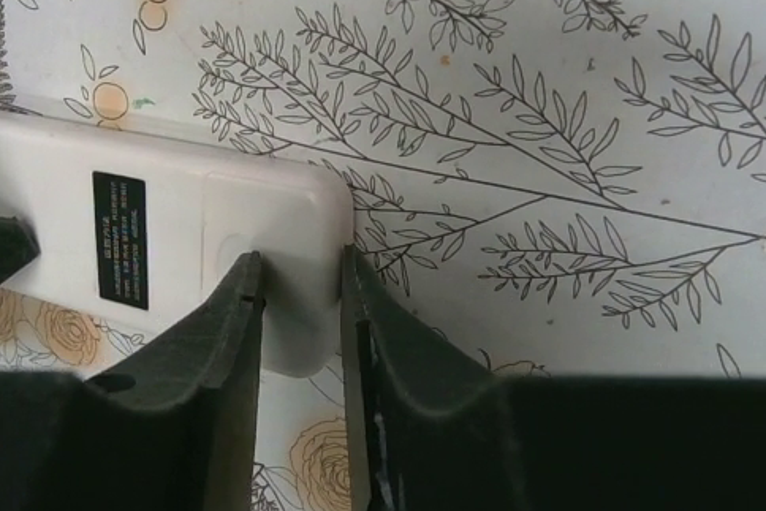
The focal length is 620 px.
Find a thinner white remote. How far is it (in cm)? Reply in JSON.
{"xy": [143, 220], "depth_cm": 15.9}
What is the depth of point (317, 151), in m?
0.155
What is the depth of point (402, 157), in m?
0.146
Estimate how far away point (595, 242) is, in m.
0.133
